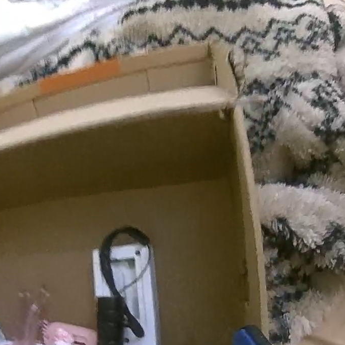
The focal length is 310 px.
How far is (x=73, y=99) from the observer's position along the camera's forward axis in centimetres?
34.5

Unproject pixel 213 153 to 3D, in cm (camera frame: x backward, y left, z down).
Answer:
(-21.2, -2.8, -1.3)

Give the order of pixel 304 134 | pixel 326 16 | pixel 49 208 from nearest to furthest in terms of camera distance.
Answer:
pixel 304 134
pixel 49 208
pixel 326 16

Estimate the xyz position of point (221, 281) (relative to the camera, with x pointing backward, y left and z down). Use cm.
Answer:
(-22.3, -3.9, 7.9)

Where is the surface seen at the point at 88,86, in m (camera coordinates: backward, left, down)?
(-0.342, 0.091, -0.102)

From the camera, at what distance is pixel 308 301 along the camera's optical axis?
20.6 cm

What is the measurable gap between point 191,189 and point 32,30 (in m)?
0.428

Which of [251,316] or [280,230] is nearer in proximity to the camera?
[251,316]

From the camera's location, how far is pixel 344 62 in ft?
1.021

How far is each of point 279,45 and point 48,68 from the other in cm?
29.6

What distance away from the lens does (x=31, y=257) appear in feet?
0.841

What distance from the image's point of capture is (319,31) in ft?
0.986

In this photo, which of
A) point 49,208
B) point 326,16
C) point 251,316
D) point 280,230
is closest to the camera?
point 251,316

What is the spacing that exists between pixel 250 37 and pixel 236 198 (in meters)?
0.222

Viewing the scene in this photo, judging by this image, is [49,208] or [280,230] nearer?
[280,230]

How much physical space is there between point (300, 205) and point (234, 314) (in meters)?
0.092

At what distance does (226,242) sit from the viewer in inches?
9.24

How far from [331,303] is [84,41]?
16.80 inches

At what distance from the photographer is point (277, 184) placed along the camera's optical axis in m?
0.223

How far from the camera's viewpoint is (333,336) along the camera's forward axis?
196 millimetres

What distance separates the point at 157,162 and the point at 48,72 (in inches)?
10.39

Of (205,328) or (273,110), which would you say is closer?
(205,328)

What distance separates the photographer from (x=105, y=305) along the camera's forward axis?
0.636 ft
